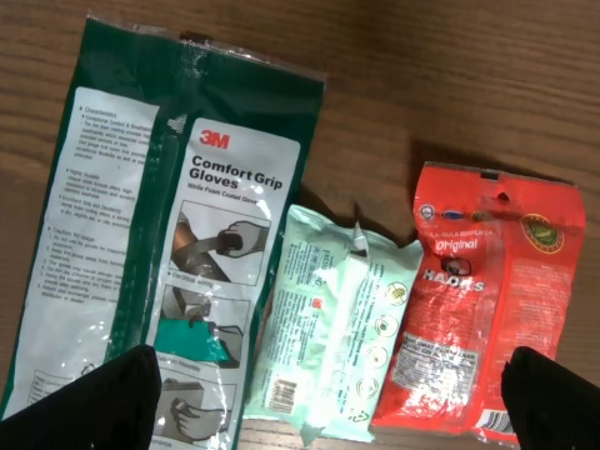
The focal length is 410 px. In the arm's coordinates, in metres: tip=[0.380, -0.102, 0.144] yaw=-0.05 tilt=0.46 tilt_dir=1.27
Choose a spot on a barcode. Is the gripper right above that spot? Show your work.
Barcode: at (283, 393)
Spot straight below the gripper: (298, 284)
Error right in the picture ~ -0.009 m
Error up in the picture ~ -0.063 m
Picture right, in the arm's axes = (cos(yaw), sin(yaw)) = (cos(-0.05), sin(-0.05)) = (0.999, -0.050)
Picture up, in the arm's axes = (-sin(yaw), cos(yaw)) = (0.050, 0.999)
Move = error right * picture right + error up * picture up = -0.009 * (0.999, -0.050) + (-0.063) * (0.050, 0.999) = (-0.012, -0.062) m
New position = tip + move = (0.380, -0.102) + (-0.012, -0.062) = (0.368, -0.164) m
Length of the move = sqrt((-0.012)**2 + (-0.062)**2) = 0.063 m
Lined up (within 0.02 m)? 0.063 >= 0.02, so no
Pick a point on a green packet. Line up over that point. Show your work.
Green packet: at (346, 273)
Spot straight below the gripper: (298, 284)
Error right in the picture ~ 0.026 m
Error up in the picture ~ 0.006 m
Picture right, in the arm's axes = (cos(yaw), sin(yaw)) = (cos(-0.05), sin(-0.05)) = (0.999, -0.050)
Picture up, in the arm's axes = (-sin(yaw), cos(yaw)) = (0.050, 0.999)
Move = error right * picture right + error up * picture up = 0.026 * (0.999, -0.050) + 0.006 * (0.050, 0.999) = (0.026, 0.005) m
New position = tip + move = (0.380, -0.102) + (0.026, 0.005) = (0.406, -0.097) m
Length of the move = sqrt(0.026**2 + 0.005**2) = 0.026 m
Lined up before moving (within 0.02 m)? 0.026 >= 0.02, so no
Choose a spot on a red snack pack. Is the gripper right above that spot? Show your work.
Red snack pack: at (499, 220)
Spot straight below the gripper: (298, 284)
Error right in the picture ~ 0.113 m
Error up in the picture ~ 0.037 m
Picture right, in the arm's axes = (cos(yaw), sin(yaw)) = (cos(-0.05), sin(-0.05)) = (0.999, -0.050)
Picture up, in the arm's axes = (-sin(yaw), cos(yaw)) = (0.050, 0.999)
Move = error right * picture right + error up * picture up = 0.113 * (0.999, -0.050) + 0.037 * (0.050, 0.999) = (0.115, 0.031) m
New position = tip + move = (0.380, -0.102) + (0.115, 0.031) = (0.495, -0.071) m
Length of the move = sqrt(0.115**2 + 0.031**2) = 0.119 m
Lined up (within 0.02 m)? 0.119 >= 0.02, so no
